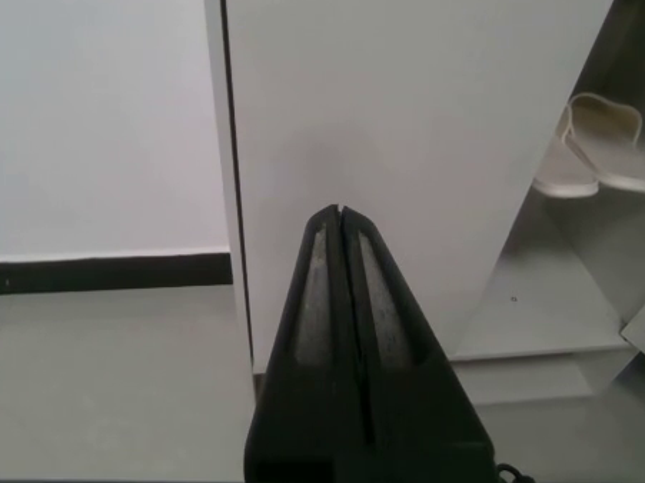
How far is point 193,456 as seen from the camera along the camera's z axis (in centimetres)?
57.4

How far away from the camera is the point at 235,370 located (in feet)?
2.163

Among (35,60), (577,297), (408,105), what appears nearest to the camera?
(408,105)

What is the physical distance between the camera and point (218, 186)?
64.6 centimetres

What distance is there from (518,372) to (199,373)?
45.0 cm

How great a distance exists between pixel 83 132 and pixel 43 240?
0.205m

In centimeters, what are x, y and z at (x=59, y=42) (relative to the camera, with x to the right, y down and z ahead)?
(-28.6, -21.7, 49.7)

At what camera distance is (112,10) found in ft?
1.586

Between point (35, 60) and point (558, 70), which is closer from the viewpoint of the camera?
point (558, 70)

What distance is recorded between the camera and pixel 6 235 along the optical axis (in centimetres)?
65.9

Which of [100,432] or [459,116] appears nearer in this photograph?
[459,116]

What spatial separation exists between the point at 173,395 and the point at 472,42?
55.6cm

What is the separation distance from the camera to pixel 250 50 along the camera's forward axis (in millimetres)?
265

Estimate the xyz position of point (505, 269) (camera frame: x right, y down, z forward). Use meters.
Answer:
(0.248, 0.038, 0.649)

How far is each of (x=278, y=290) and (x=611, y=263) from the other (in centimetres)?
45.7

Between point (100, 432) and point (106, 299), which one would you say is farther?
point (106, 299)

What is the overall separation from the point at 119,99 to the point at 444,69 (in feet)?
1.343

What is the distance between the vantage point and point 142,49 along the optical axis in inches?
20.20

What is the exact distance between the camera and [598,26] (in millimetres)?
293

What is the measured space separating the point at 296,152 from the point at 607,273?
1.651 ft

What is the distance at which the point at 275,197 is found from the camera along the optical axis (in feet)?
1.112

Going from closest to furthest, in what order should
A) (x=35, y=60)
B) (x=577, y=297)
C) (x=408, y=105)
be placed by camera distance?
(x=408, y=105)
(x=35, y=60)
(x=577, y=297)

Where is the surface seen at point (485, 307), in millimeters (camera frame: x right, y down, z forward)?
(205, 84, 600)
